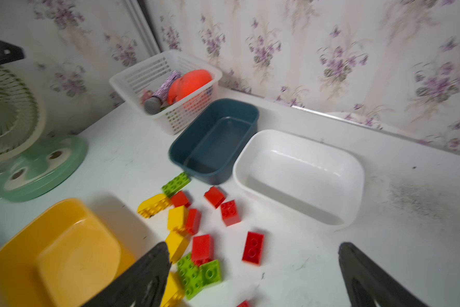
Robot, how far forward along the tool axis is the red brick at (x=252, y=248) from your fingertips? Answer: 15.3 cm
teleop check: sideways distance from claw to the red brick at (x=252, y=248)? Answer: 0.4 cm to the right
